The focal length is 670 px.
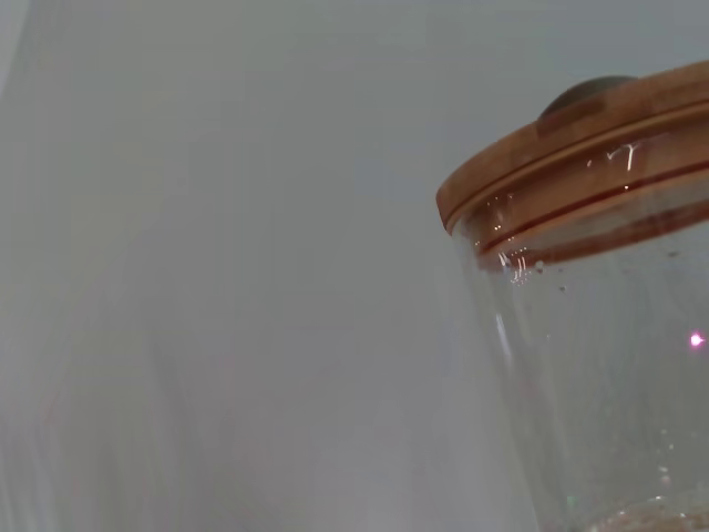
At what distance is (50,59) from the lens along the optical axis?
4.023 ft

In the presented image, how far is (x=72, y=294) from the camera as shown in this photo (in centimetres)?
119.1

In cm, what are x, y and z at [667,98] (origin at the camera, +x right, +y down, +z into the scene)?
(9.6, -5.3, 21.3)

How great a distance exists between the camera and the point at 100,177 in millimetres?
1077

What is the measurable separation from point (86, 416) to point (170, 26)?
2.358ft

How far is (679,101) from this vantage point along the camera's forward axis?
21.2 cm

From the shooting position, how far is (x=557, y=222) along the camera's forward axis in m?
0.24

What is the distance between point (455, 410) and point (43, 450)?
1222 mm

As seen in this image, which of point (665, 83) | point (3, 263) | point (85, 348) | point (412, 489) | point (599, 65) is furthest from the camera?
point (3, 263)

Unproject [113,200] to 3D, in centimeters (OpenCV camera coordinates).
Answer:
(-39.1, -10.7, 106.4)

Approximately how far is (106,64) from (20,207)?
1.779 feet

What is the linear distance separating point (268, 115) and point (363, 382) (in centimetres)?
33.9

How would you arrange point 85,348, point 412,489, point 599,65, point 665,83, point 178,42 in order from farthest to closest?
point 85,348 > point 178,42 > point 412,489 > point 599,65 > point 665,83

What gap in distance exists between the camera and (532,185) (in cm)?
24.3

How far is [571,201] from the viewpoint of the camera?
236mm

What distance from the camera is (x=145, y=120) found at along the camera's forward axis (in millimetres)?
991

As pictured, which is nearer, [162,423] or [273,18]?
[273,18]

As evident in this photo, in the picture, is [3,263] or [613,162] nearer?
[613,162]

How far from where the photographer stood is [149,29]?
0.98 meters

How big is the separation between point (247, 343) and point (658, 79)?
28.41 inches

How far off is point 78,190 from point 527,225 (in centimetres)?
105.0

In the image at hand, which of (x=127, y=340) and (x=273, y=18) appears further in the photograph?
(x=127, y=340)

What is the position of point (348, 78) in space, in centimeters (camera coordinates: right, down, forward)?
(-1.4, -20.2, 71.5)
